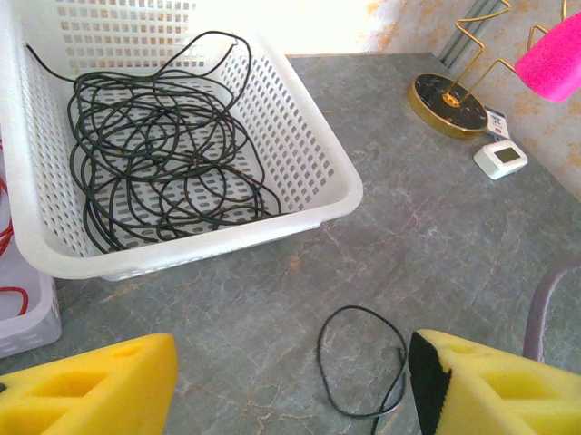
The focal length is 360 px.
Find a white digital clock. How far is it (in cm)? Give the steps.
Location: (499, 159)
Opposite edges: (493, 143), (508, 173)
Size in pixels = sqrt((508 - 493)^2 + (173 - 143)^2) = 34 px
Real size ≈ 5.7 cm
Depth = focal length * real size / size in pixels = 360 * 5.7 / 34 = 60.4 cm
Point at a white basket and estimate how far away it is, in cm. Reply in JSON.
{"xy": [130, 36], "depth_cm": 42.9}
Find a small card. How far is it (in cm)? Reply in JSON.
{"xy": [497, 129], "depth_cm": 65.4}
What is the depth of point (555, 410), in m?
0.06
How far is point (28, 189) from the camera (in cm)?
23.3
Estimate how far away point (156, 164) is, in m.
0.39
